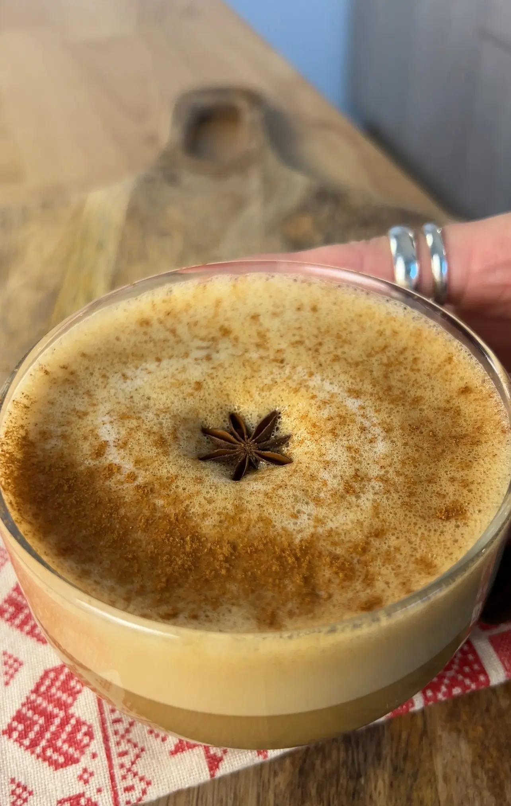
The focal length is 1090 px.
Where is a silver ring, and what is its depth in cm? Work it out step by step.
Pixel: (437, 262)
Endpoints: (432, 224), (442, 304)
Size in pixels = √((442 - 432)² + (304 - 224)²) = 81 px
Physical size ≈ 2.3 cm
Depth = focal length × physical size / size in pixels = 1090 × 2.3 / 81 = 31.0 cm
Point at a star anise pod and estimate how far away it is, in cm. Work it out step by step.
Pixel: (246, 444)
Endpoints: (199, 456), (289, 440)
Size in pixels = √((289 - 199)² + (456 - 440)²) = 91 px
Physical size ≈ 2.0 cm
Depth = focal length × physical size / size in pixels = 1090 × 2.0 / 91 = 24.0 cm
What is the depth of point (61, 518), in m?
0.219
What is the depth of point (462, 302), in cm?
31.9
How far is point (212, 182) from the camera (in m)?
0.376
